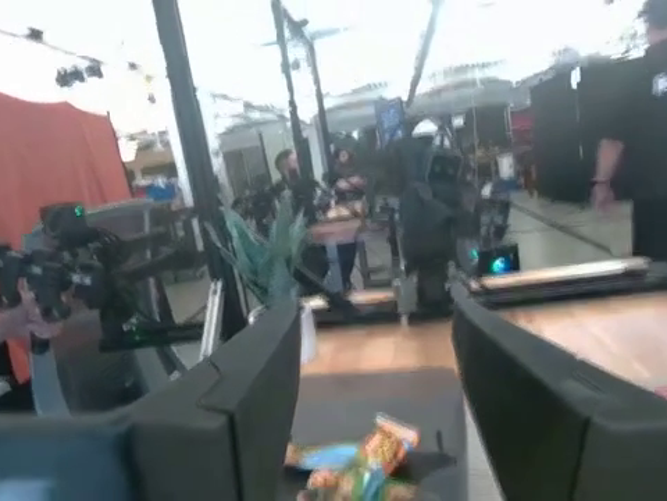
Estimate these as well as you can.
- point <378, 348> to point <480, 127> dist (m): 3.44
- range to point <445, 169> (m): 0.62
- point <164, 340> distance from point <563, 245> (m): 3.29
- point <164, 340> depth estimate (m): 0.84
- camera-to-point <574, 237> distance (m): 3.56
- point <480, 127> distance to camera (m): 3.70
- point <602, 36> vs point <378, 348> nearer camera: point <378, 348>
- point <563, 245> camera range (m): 3.38
